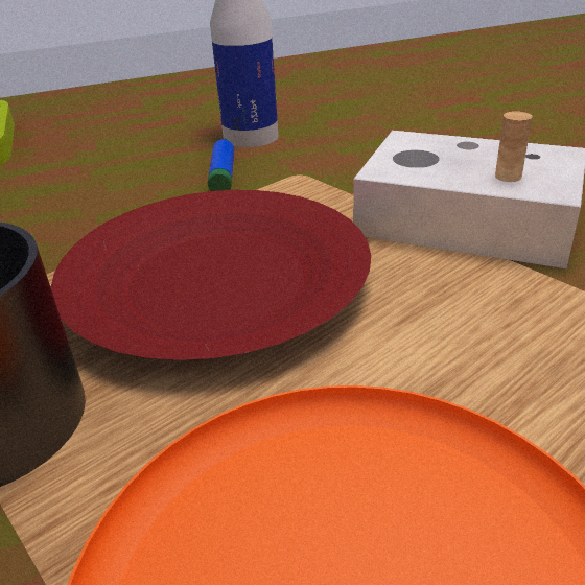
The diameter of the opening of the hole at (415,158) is 0.029 m.
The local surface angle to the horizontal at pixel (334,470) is 0°.
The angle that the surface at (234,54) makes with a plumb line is 0°.
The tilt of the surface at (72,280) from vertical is 70°.
